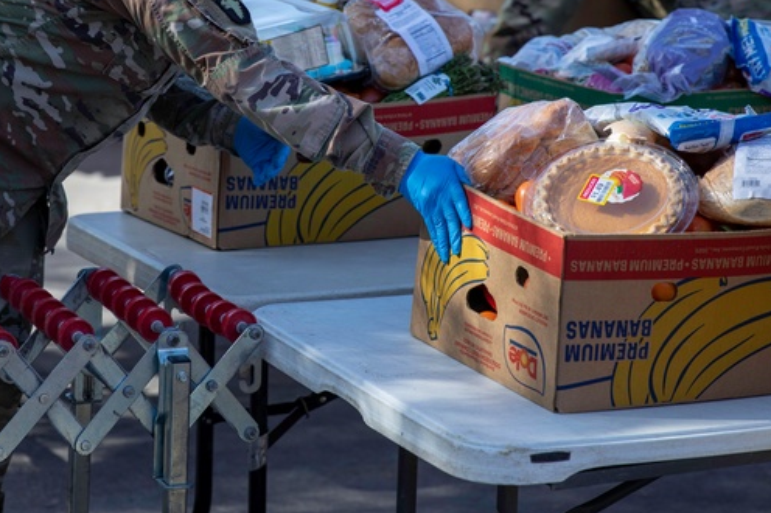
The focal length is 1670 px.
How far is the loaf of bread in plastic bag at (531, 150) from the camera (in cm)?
262.7
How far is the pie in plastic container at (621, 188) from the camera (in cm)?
244.7
